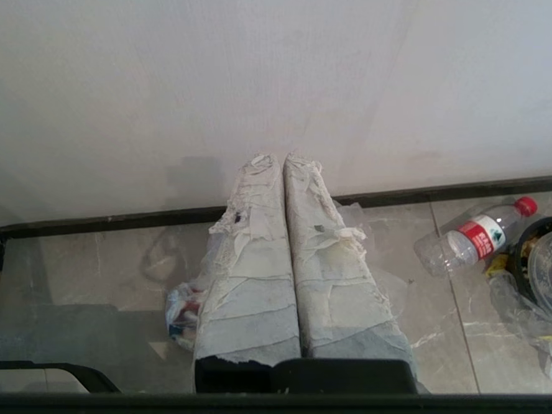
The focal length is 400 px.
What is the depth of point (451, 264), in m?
0.682
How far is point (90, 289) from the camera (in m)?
0.712
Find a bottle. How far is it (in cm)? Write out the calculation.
Pixel: (452, 251)
Opposite edges: (422, 264), (535, 210)
Span in the image = sqrt((535 - 422)**2 + (264 - 210)**2) = 125 px
True span ~ 21.4 cm
Depth = focal length * true span / span in the image = 400 * 21.4 / 125 = 68.5 cm
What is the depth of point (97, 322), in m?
0.688
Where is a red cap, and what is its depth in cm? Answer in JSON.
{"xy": [524, 204], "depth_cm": 68.5}
